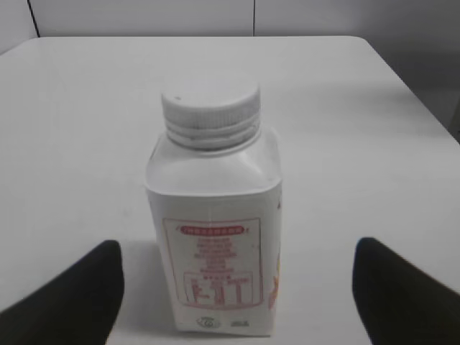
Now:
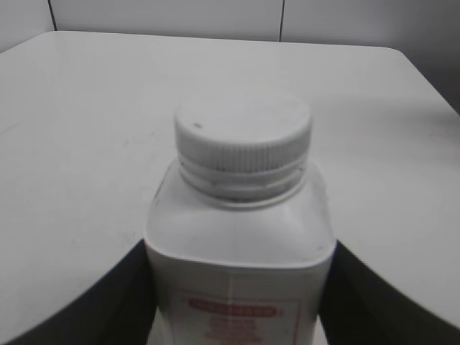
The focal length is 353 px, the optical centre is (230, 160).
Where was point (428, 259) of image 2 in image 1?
[380, 211]
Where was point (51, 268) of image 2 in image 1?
[63, 239]
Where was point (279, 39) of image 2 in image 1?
[253, 33]
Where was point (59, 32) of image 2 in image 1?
[43, 39]
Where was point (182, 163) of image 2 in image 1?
[168, 127]
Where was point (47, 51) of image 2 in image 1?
[33, 57]
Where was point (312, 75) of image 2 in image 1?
[284, 66]
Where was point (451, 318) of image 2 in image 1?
[397, 253]
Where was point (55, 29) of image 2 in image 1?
[38, 35]
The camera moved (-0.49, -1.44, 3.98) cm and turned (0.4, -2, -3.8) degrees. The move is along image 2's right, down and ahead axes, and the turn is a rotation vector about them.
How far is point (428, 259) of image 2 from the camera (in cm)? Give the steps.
In image 1: (380, 211)
Lens distortion: small
With the camera's turn undone = (380, 211) rotated by (-0.4, 2, 3.8) degrees = (391, 225)
Disparity in x = 391 - 428 = -37 px
Pixels from centre = 391 - 230 = 161 px
Depth = (focal length * move right - pixels from centre * move ahead) / disparity = (353 * (-0.49) - 161 * 3.98) / (-37) = (-172.97 - 640.78) / (-37) = -813.75 / (-37) = 22.0 cm
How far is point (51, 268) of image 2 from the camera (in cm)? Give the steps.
In image 1: (63, 239)
Lens distortion: small
With the camera's turn undone = (63, 239) rotated by (-0.4, 2, 3.8) degrees = (73, 230)
Disparity in y = 230 - 268 = -38 px
Pixels from centre = 230 - 160 = 70 px
Depth = (focal length * move down - pixels from centre * move ahead) / disparity = (353 * (-1.44) - 70 * 3.98) / (-38) = (-508.32 - 278.6) / (-38) = -786.92 / (-38) = 20.7 cm
